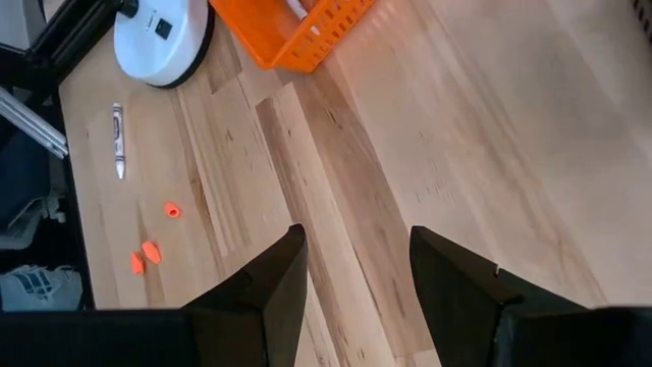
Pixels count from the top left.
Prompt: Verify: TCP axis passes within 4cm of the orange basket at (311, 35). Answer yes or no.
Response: no

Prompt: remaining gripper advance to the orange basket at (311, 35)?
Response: 153mm

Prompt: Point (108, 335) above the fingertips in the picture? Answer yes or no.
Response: no

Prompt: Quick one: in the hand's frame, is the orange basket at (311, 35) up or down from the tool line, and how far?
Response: up: 71mm

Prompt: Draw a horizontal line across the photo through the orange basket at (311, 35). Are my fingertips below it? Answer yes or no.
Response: yes

